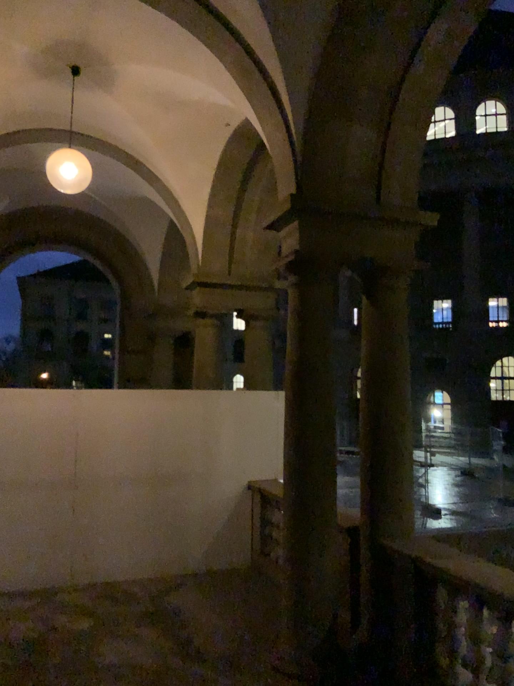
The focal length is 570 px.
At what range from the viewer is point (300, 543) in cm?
412

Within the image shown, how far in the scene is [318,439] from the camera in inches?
165

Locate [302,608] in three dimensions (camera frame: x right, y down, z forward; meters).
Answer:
(0.33, 1.94, 4.08)

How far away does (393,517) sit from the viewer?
4.34 metres

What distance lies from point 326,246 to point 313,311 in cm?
50

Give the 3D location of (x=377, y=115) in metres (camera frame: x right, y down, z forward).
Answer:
(0.94, -1.69, 4.41)

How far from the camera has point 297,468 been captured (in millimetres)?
4180

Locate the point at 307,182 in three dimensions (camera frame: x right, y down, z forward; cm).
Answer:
(39, -115, 431)

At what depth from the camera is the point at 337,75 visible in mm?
4160

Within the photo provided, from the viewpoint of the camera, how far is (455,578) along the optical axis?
355cm

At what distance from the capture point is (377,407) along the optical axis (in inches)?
179

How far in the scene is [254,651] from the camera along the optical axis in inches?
175

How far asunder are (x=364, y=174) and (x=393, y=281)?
875 mm

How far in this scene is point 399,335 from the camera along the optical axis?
4523 millimetres
